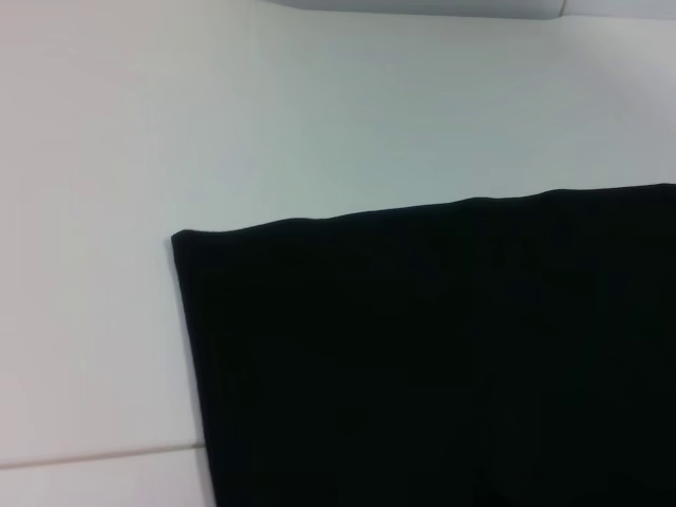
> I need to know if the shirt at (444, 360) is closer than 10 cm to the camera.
No
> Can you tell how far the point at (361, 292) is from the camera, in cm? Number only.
38.5
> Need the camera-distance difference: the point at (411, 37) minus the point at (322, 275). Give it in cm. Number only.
31.8
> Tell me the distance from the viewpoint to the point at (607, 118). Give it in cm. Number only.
60.9
